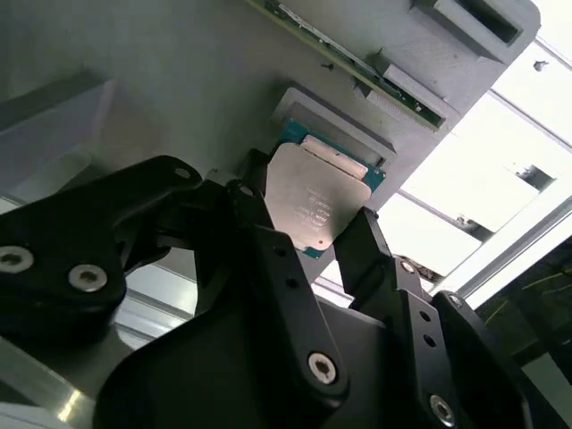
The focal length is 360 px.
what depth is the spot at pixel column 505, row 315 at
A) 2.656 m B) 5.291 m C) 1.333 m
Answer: C) 1.333 m
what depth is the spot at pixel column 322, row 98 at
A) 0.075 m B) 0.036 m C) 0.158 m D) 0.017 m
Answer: C) 0.158 m
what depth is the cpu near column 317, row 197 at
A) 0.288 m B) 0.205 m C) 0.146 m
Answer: C) 0.146 m
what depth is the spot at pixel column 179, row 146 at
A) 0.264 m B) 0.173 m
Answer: B) 0.173 m
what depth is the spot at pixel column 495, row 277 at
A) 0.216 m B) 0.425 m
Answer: A) 0.216 m
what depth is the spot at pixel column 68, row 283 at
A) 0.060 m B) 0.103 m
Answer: A) 0.060 m
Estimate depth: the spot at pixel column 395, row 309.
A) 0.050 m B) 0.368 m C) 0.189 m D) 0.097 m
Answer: D) 0.097 m
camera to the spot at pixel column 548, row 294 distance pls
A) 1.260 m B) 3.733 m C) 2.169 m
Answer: A) 1.260 m
